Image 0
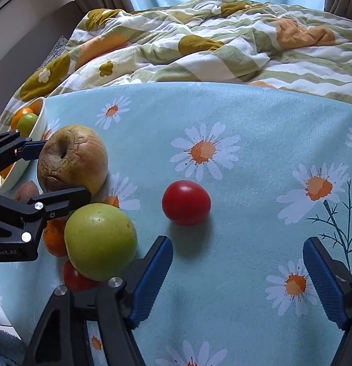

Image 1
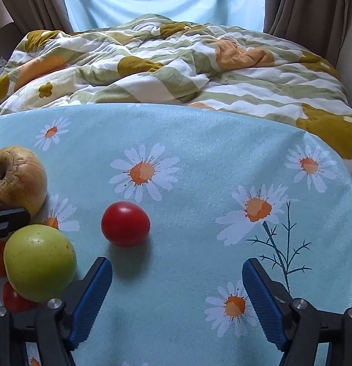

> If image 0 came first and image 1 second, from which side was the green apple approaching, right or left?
right
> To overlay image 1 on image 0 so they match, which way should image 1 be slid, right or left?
right
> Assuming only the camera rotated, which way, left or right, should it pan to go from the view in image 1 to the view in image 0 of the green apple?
left
